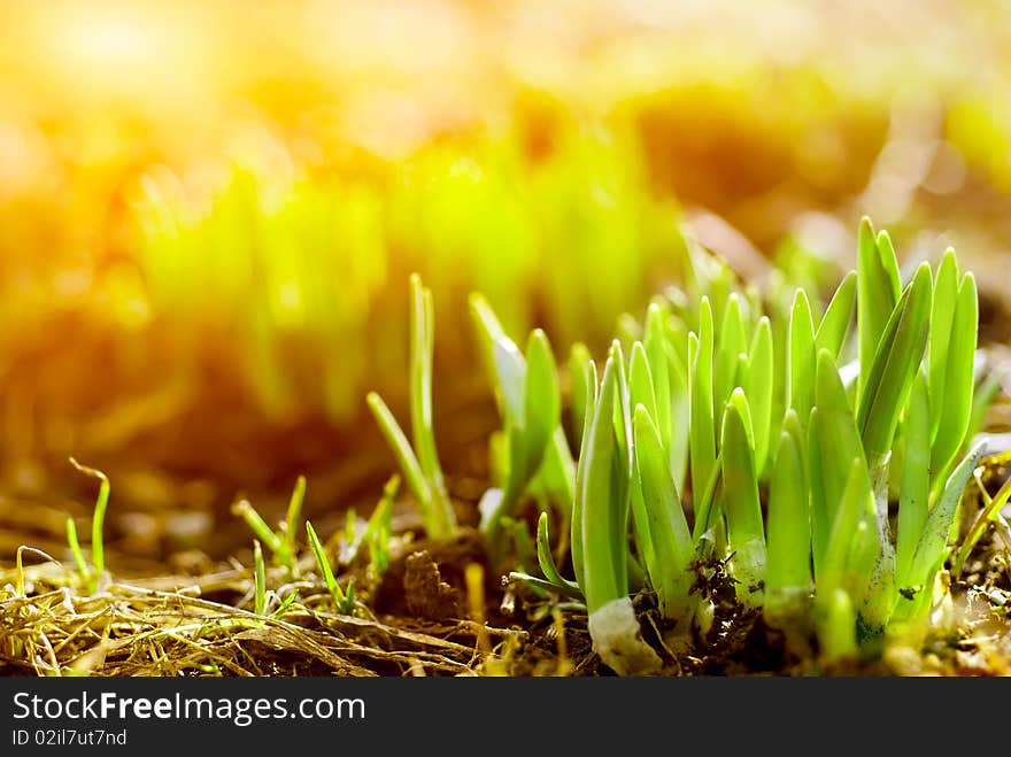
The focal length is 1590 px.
Could you estimate how far the young grass blade at (609, 539) is from the camera?
Answer:
About 42.5 centimeters.
Is it more than 100 centimeters from the camera to the pointed green leaf at (741, 502)?
Answer:
No.
Estimate the distance between the camera and the point at (593, 479).
Answer:
About 41.9 centimeters.
Find the depth of the point at (878, 597).
Answer:
About 42.5 centimeters.
Camera-to-point at (933, 525) range?
Answer:
About 42.3 centimeters.
